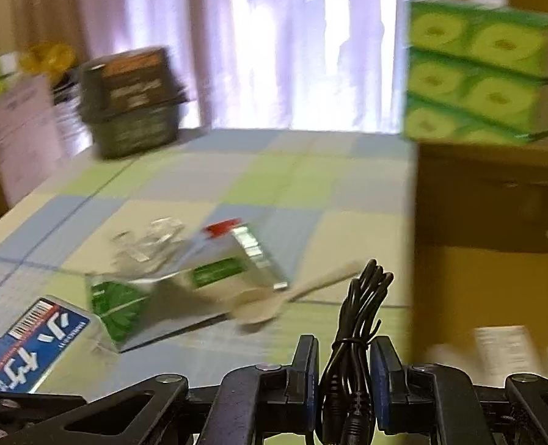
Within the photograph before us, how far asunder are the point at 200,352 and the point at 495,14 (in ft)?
1.799

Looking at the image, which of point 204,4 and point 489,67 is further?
point 204,4

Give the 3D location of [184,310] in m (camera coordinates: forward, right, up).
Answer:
(0.403, -0.081, -0.078)

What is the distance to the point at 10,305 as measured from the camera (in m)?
0.460

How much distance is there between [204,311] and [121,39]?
61.70 inches

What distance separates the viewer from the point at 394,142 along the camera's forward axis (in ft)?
2.467

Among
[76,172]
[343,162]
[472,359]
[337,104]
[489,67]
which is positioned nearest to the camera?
[472,359]

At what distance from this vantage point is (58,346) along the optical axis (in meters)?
0.192

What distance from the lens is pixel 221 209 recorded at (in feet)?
1.963

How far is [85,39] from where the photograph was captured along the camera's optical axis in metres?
1.667

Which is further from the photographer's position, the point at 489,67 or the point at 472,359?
the point at 489,67

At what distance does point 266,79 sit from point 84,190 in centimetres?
111.1

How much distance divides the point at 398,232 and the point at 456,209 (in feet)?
0.275

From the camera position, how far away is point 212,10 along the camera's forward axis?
4.963ft

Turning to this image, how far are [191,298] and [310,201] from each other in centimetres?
24.8

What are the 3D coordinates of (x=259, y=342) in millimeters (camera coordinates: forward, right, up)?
(392, -14, -105)

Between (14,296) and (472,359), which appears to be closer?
(472,359)

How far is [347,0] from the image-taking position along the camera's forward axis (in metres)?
1.424

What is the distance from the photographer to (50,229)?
59.7 cm

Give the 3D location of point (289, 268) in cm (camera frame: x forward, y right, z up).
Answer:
(48.2, 1.6, -4.9)

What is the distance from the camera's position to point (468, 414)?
7.0 centimetres

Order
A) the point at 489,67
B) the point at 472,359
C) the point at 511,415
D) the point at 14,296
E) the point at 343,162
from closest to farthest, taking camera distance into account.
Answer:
the point at 511,415, the point at 472,359, the point at 14,296, the point at 489,67, the point at 343,162

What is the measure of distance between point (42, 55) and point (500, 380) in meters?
1.803
